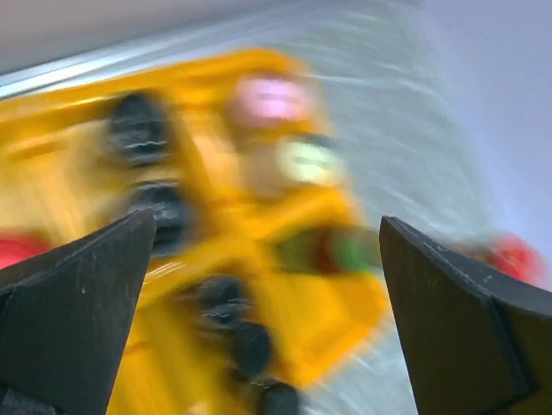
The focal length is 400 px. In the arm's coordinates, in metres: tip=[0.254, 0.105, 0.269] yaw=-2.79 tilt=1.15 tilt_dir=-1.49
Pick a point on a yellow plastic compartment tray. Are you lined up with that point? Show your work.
Yellow plastic compartment tray: at (34, 173)
Going straight down, the gripper lands at: (169, 235)
Gap right in the image ≈ -0.086 m
Gap up in the image ≈ 0.040 m
Image right, in the arm's axes = (cos(yaw), sin(yaw)) = (cos(-2.79), sin(-2.79)) = (-0.939, -0.344)
Image up, in the arm's axes = (-sin(yaw), cos(yaw)) = (0.344, -0.939)
Move = gap right × image right + gap up × image up = -0.086 × (-0.939, -0.344) + 0.040 × (0.344, -0.939) = (0.095, -0.008) m
New position = tip + move = (0.254, 0.105) + (0.095, -0.008) = (0.349, 0.097) m
Length of the move = √(0.095² + (-0.008)²) = 0.095 m
Lined up (within 0.02 m)? 0.095 ≥ 0.02, so no
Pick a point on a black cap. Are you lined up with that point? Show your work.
Black cap: at (139, 122)
Going straight down, the gripper lands at: (169, 235)
Gap right in the image ≈ -0.028 m
Gap up in the image ≈ 0.073 m
Image right, in the arm's axes = (cos(yaw), sin(yaw)) = (cos(-2.79), sin(-2.79)) = (-0.939, -0.344)
Image up, in the arm's axes = (-sin(yaw), cos(yaw)) = (0.344, -0.939)
Move = gap right × image right + gap up × image up = -0.028 × (-0.939, -0.344) + 0.073 × (0.344, -0.939) = (0.051, -0.059) m
New position = tip + move = (0.254, 0.105) + (0.051, -0.059) = (0.305, 0.046) m
Length of the move = √(0.051² + (-0.059)²) = 0.078 m
Lined up (within 0.02 m)? 0.078 ≥ 0.02, so no
